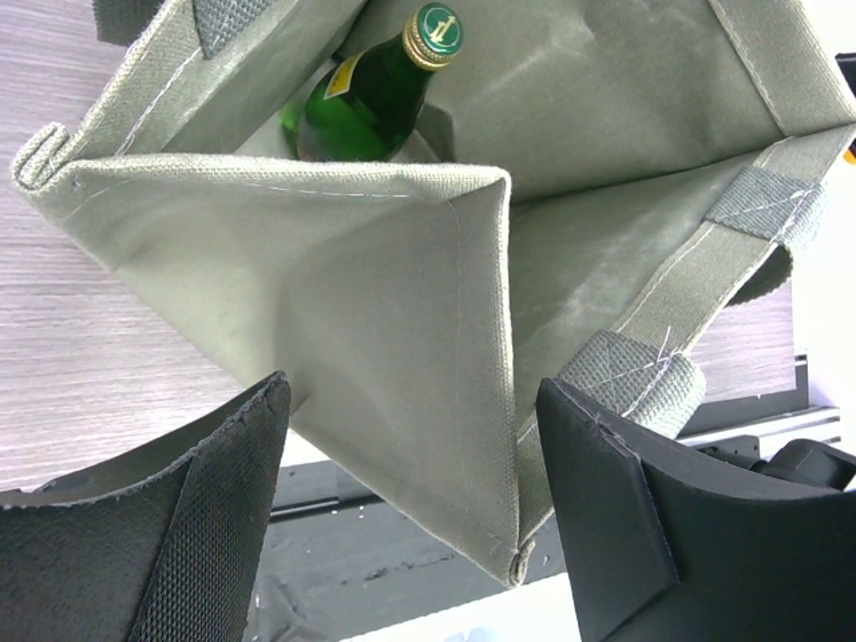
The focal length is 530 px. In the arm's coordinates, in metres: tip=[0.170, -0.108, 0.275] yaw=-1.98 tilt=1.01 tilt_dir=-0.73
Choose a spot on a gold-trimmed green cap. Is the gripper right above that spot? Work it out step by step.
Gold-trimmed green cap: pixel (432, 34)
Going straight down, the gripper lands at: (269, 367)
Error right in the picture: about 0.045 m
Error up in the picture: about 0.160 m
Picture right, in the arm's axes = (cos(yaw), sin(yaw)) = (cos(-1.98), sin(-1.98)) = (-0.398, -0.917)
Picture up, in the arm's axes = (-sin(yaw), cos(yaw)) = (0.917, -0.398)
Move = error right * picture right + error up * picture up = 0.045 * (-0.398, -0.917) + 0.160 * (0.917, -0.398) = (0.129, -0.105) m
New position = tip + move = (0.170, -0.108) + (0.129, -0.105) = (0.299, -0.213) m
Distance to move = sqrt(0.129^2 + (-0.105)^2) = 0.166 m
Lined up (within 0.02 m)? 0.166 >= 0.02, so no
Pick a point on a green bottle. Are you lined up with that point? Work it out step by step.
Green bottle: pixel (357, 114)
Going straight down, the gripper lands at: (269, 367)
Error right in the picture: about 0.035 m
Error up in the picture: about 0.150 m
Picture right, in the arm's axes = (cos(yaw), sin(yaw)) = (cos(-1.98), sin(-1.98)) = (-0.398, -0.917)
Picture up, in the arm's axes = (-sin(yaw), cos(yaw)) = (0.917, -0.398)
Move = error right * picture right + error up * picture up = 0.035 * (-0.398, -0.917) + 0.150 * (0.917, -0.398) = (0.124, -0.092) m
New position = tip + move = (0.170, -0.108) + (0.124, -0.092) = (0.294, -0.200) m
Distance to move = sqrt(0.124^2 + (-0.092)^2) = 0.154 m
Lined up (within 0.02 m)? 0.154 >= 0.02, so no
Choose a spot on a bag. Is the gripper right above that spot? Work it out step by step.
Bag: pixel (656, 143)
Going straight down, the gripper lands at: (269, 367)
Error right in the picture: about 0.167 m
Error up in the picture: about 0.121 m
Picture right, in the arm's axes = (cos(yaw), sin(yaw)) = (cos(-1.98), sin(-1.98)) = (-0.398, -0.917)
Picture up, in the arm's axes = (-sin(yaw), cos(yaw)) = (0.917, -0.398)
Move = error right * picture right + error up * picture up = 0.167 * (-0.398, -0.917) + 0.121 * (0.917, -0.398) = (0.044, -0.201) m
New position = tip + move = (0.170, -0.108) + (0.044, -0.201) = (0.214, -0.309) m
Distance to move = sqrt(0.044^2 + (-0.201)^2) = 0.206 m
Lined up (within 0.02 m)? 0.206 >= 0.02, so no
